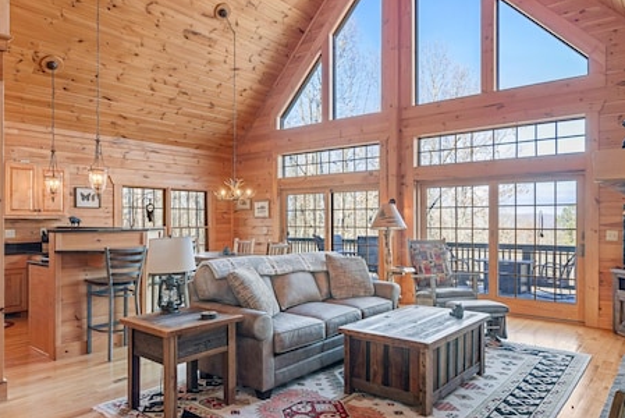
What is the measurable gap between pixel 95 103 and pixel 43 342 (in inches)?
156

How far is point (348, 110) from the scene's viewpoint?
7676mm

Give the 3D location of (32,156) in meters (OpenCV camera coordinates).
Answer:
(-4.12, -0.77, 6.88)

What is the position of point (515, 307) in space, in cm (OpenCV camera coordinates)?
(270, 130, 591)

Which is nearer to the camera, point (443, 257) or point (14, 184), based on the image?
point (443, 257)

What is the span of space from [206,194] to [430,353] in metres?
6.97

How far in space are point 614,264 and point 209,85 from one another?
652 centimetres

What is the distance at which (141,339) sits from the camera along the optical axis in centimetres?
310

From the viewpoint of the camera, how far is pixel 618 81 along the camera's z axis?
5085 millimetres

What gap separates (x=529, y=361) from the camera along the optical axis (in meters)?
4.01

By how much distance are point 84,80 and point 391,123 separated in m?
4.56

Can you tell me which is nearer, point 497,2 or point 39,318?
point 39,318

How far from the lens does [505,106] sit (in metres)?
5.92

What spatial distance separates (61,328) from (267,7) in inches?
214

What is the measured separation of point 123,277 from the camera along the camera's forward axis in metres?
4.55

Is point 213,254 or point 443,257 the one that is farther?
point 213,254

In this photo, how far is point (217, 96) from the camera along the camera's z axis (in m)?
8.11

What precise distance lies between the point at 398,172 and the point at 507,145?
1.60 meters

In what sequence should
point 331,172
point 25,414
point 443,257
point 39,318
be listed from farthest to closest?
point 331,172 → point 443,257 → point 39,318 → point 25,414

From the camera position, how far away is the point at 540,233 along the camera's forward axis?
5769mm

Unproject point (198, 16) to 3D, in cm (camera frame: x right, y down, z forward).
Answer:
(-166, -282, 667)

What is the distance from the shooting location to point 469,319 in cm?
362

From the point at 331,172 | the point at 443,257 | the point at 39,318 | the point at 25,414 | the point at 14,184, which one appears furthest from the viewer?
the point at 331,172
